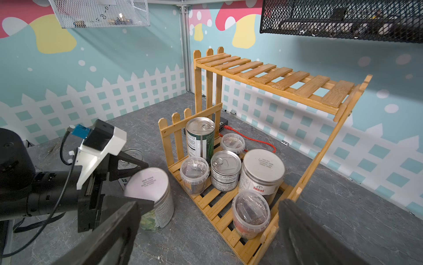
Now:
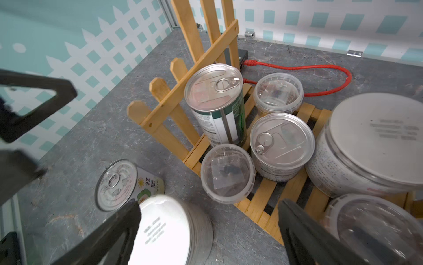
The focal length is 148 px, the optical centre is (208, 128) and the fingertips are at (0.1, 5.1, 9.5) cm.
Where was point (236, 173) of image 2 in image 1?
[199, 171]
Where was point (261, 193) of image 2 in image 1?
[210, 194]
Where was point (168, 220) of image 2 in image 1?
[158, 179]
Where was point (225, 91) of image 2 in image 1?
[205, 129]
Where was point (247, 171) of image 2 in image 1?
[205, 171]
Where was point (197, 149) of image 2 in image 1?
[180, 162]
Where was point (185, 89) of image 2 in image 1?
[187, 122]
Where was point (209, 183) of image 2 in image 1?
[184, 172]
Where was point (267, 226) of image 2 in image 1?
[207, 212]
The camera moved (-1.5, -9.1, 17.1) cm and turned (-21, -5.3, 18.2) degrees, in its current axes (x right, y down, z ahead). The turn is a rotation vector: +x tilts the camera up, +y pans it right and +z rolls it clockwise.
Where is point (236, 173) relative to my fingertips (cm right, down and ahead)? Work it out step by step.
Match in image 1: (199, 171)
Lens distortion: small
Corrected for the turn = (199, 171) rotated by (21, 5.3, -18.2) degrees = (218, 115)
Shift in y = 115 - 173 = -58 px
Pixels from centre = 115 - 128 = -13 px
Depth = (focal length * move down - pixels from centre * move ahead) / shift = (148 * (-9.1) - (-13) * 17.1) / (-58) = (-1346.8 - (-222.3)) / (-58) = -1124.5 / (-58) = 19.4 cm
Right of the camera ≈ 3.7 cm
Down from the camera ≈ 5.6 cm
Offset = (right, down, depth) - fingertips = (3.7, 5.6, 19.4) - (0.1, 5.1, 9.5) = (3.6, 0.5, 9.9) cm
Would closing now pinch that exact spot? no
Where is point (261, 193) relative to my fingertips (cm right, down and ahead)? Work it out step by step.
Match in image 1: (210, 194)
Lens distortion: small
Corrected for the turn = (210, 194) rotated by (21, 5.3, -18.2) degrees = (234, 131)
Shift in y = 131 - 193 = -62 px
Pixels from centre = 131 - 128 = 3 px
Depth = (focal length * move down - pixels from centre * move ahead) / shift = (148 * (-9.1) - 3 * 17.1) / (-62) = (-1346.8 - 51.3) / (-62) = -1398.1 / (-62) = 22.5 cm
Right of the camera ≈ 8.1 cm
Down from the camera ≈ 9.2 cm
Offset = (right, down, depth) - fingertips = (8.1, 9.2, 22.5) - (0.1, 5.1, 9.5) = (8.0, 4.1, 13.0) cm
Would closing now pinch that exact spot? no
